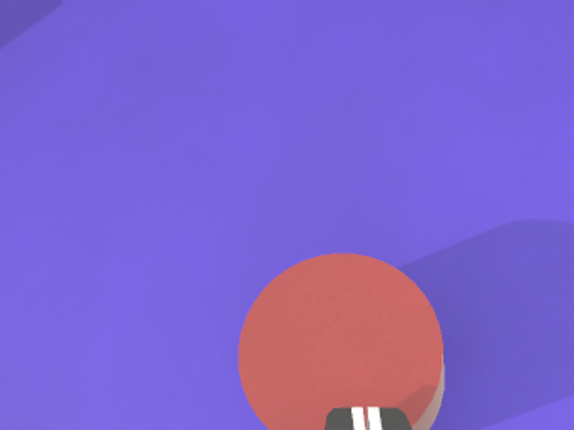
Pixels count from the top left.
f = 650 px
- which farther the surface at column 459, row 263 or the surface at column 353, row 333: surface at column 459, row 263
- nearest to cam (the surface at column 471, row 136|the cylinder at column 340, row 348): cylinder at column 340, row 348
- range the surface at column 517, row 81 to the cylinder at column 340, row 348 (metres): 0.085
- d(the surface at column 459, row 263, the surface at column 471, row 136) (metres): 0.033
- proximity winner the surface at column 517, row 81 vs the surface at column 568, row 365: surface at column 568, row 365
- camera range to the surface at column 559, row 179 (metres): 0.147
